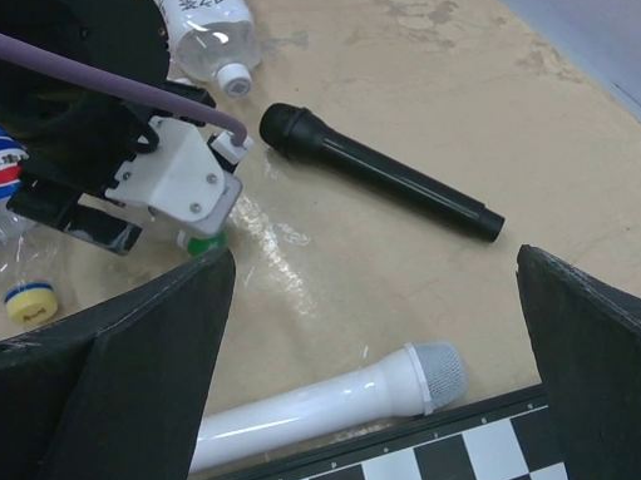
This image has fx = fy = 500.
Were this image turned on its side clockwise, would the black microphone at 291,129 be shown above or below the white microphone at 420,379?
Above
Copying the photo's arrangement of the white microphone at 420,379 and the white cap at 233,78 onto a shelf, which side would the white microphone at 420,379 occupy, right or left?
Right
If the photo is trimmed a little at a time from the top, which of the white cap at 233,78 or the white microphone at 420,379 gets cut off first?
The white cap
